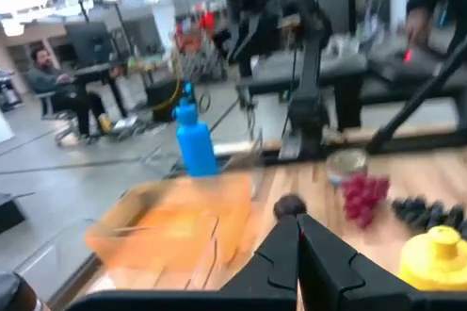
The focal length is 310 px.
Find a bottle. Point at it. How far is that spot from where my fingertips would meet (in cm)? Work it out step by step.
Where the fingertips would meet: pixel (297, 225), depth ≈ 11.0 cm
Bottle: pixel (194, 139), depth ≈ 68.4 cm
Forward = object depth − fingertip depth = 68.4 − 11.0 = 57.4 cm
Right of the fingertips ≈ -17.7 cm
Down from the fingertips ≈ -9.1 cm
Distance = √(forward² + right² + down²) = √(57.4² + (-17.7)² + (-9.1)²) = 60.8 cm
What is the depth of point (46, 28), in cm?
471.0
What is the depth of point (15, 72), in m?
4.91
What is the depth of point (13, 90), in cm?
516.5
